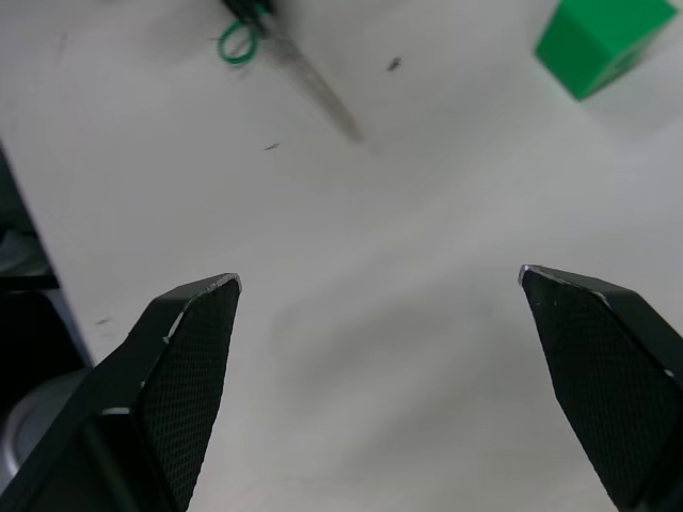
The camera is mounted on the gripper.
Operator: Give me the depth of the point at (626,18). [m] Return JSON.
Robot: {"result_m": 0.142}
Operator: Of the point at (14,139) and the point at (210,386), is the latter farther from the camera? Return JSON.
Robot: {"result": false}
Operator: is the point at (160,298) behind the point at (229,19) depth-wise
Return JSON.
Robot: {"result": false}
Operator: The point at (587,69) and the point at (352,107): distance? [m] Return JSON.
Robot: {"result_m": 0.090}
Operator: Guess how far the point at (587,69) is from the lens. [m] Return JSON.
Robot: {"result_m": 0.153}
